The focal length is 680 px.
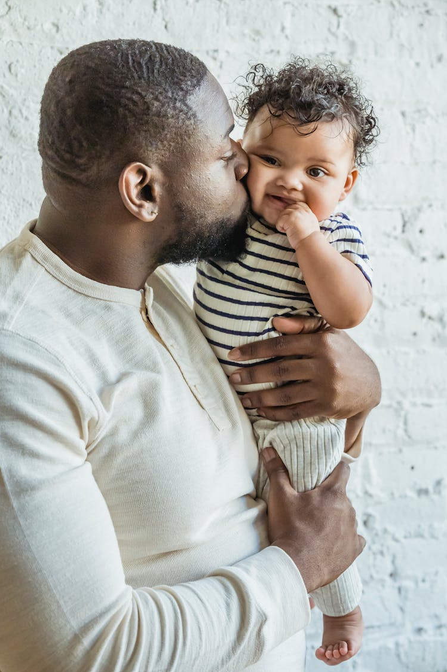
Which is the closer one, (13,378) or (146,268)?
(13,378)

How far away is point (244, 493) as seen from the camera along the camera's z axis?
1024 mm

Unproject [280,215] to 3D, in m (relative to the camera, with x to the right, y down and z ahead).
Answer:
(0.09, -0.19, 1.08)

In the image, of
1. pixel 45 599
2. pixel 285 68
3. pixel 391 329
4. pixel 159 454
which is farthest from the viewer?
pixel 391 329

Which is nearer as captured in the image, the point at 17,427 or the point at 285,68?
the point at 17,427

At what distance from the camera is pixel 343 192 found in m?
1.18

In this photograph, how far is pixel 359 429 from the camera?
1.28m

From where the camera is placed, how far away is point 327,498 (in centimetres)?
106

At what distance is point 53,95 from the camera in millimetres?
882

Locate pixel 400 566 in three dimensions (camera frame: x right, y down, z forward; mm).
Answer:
(469, 609, 1813)

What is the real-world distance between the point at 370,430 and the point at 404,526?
29 cm

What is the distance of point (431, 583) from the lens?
1837mm

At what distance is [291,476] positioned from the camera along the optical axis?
1074 millimetres

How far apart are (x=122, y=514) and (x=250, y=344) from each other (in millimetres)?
342

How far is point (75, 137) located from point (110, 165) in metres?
0.05

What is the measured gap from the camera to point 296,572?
90 centimetres

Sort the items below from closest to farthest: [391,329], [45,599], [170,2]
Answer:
1. [45,599]
2. [170,2]
3. [391,329]

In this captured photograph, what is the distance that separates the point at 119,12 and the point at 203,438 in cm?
97

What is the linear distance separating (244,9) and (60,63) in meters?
0.76

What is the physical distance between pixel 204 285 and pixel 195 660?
582mm

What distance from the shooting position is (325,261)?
3.33 feet

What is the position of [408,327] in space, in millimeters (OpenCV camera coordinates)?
(468, -23, 1731)
